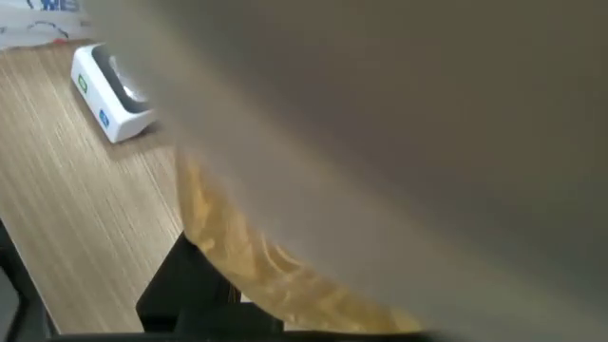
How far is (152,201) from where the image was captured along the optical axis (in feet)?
1.155

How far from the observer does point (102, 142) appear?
1.129 feet

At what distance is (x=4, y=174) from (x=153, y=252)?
155 mm

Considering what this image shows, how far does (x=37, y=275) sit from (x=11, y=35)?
24.6 cm

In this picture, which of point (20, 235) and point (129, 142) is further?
point (129, 142)

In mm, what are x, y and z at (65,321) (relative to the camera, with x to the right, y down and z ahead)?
(-221, 140, 280)

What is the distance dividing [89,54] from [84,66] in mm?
14

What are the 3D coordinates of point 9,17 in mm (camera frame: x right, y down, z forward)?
(-289, -148, 300)

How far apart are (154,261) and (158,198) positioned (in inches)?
2.81

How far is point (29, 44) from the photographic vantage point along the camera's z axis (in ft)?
1.102

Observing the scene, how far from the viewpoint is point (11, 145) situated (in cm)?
30.0

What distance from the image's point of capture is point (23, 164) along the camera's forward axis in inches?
11.79

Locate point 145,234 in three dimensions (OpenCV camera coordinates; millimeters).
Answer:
(-175, 72, 338)

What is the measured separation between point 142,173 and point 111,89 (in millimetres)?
96

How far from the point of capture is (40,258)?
0.932 feet

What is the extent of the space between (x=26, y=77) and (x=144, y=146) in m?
0.136

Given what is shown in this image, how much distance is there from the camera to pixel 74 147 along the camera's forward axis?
1.075ft

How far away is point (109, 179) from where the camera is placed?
33.6 cm

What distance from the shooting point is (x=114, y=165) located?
1.126ft

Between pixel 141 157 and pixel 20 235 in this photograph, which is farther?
pixel 141 157
